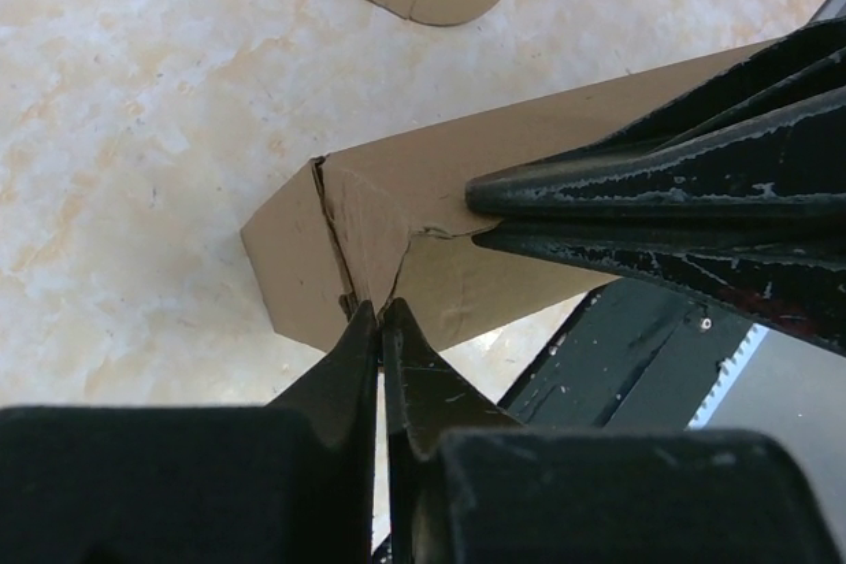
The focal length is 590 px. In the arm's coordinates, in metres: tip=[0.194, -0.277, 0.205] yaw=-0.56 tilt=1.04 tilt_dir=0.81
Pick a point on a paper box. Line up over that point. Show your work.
Paper box: pixel (356, 236)
Where the gripper would land: (287, 314)
Offset right in the image ≈ -0.008 m, after correcting for the viewing angle (in raw pixels, the point is right of the landing spot)
Offset up in the image ≈ 0.020 m
Image right, in the arm's axes = (cos(yaw), sin(yaw)) = (cos(-0.56), sin(-0.56)) = (0.847, -0.531)
Image up, in the arm's axes = (-sin(yaw), cos(yaw)) = (0.531, 0.847)
Move = offset right * image right + offset up * image up = -0.008 * (0.847, -0.531) + 0.020 * (0.531, 0.847) = (0.004, 0.021) m
New position = tip + move = (0.194, -0.277) + (0.004, 0.021) = (0.198, -0.256) m
Length of the move = sqrt(0.004^2 + 0.021^2) = 0.021 m
Already lined up (within 0.02 m)? 0.021 >= 0.02, so no
